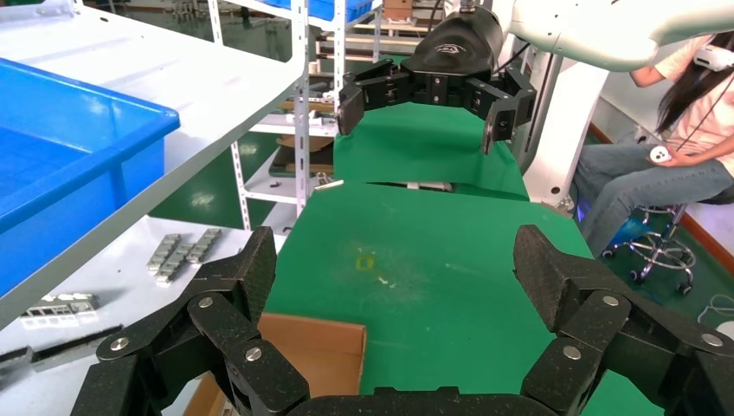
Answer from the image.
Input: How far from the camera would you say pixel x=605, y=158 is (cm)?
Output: Its depth is about 193.8 centimeters.
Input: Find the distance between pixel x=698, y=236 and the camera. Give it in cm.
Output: It's 237.0 centimeters away.
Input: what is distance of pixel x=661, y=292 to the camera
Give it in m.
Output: I'd estimate 1.965 meters.
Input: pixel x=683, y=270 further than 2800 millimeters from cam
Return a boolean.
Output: false
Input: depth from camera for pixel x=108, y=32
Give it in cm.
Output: That's 69.3 centimeters.
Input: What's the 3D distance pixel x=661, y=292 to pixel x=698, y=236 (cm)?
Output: ~73.5 centimeters
